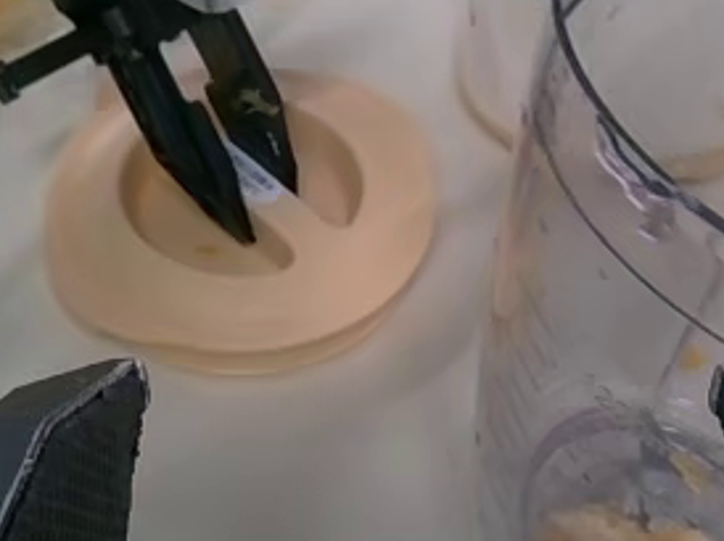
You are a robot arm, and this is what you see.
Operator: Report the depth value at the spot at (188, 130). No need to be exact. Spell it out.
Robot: Three hundred thirty-seven millimetres.
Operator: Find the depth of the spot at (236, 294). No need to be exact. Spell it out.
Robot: Three hundred thirty-seven millimetres.
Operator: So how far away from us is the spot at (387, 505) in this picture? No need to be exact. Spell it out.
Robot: Three hundred eight millimetres.
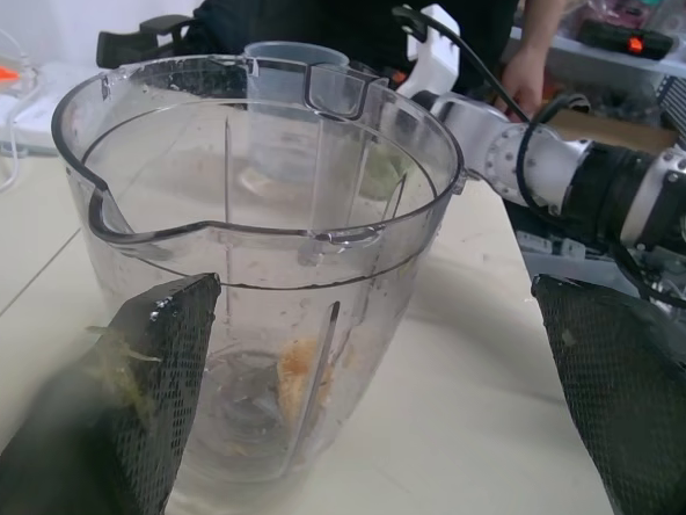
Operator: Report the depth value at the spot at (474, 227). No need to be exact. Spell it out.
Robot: Four hundred seventy millimetres.
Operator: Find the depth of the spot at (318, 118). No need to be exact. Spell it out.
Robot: Two hundred twelve millimetres.
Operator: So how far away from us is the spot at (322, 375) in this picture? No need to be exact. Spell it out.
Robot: One hundred fifty-eight millimetres.
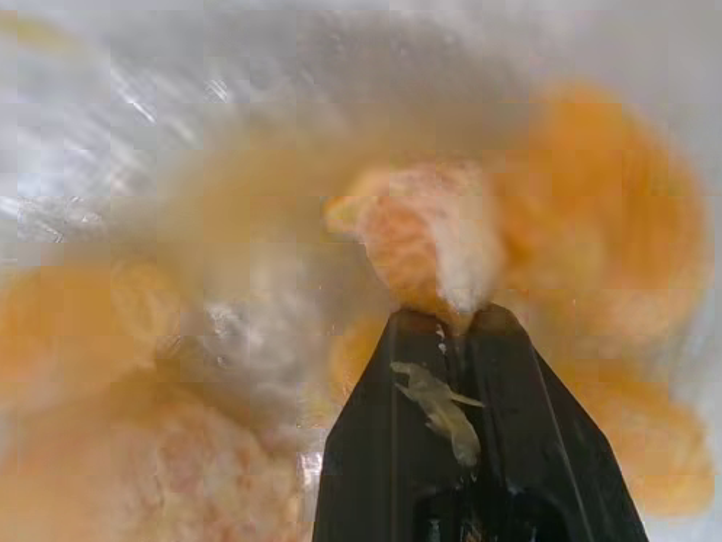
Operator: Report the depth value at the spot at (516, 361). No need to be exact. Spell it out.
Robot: Seventy-five millimetres.
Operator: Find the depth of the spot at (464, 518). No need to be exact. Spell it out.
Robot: Sixty-two millimetres.
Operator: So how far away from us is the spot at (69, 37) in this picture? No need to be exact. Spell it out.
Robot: Eighty-eight millimetres.
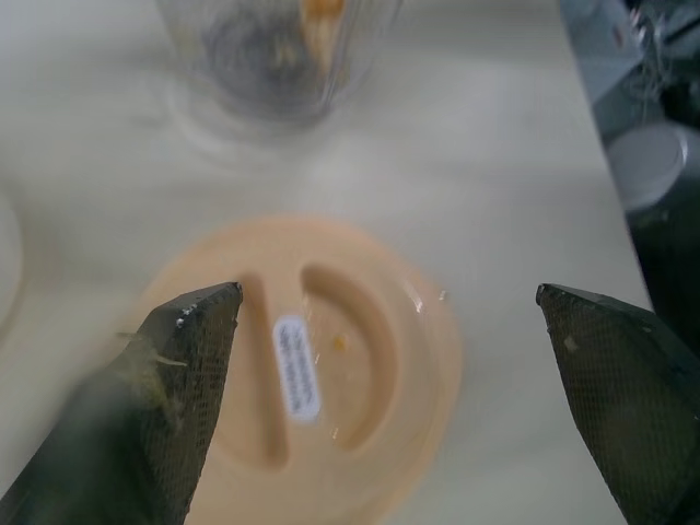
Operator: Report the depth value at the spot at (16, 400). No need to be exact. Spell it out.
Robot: One hundred sixty millimetres.
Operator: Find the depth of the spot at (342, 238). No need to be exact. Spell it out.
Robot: One hundred ninety-three millimetres.
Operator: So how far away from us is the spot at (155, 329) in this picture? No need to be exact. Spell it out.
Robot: Sixty-nine millimetres.
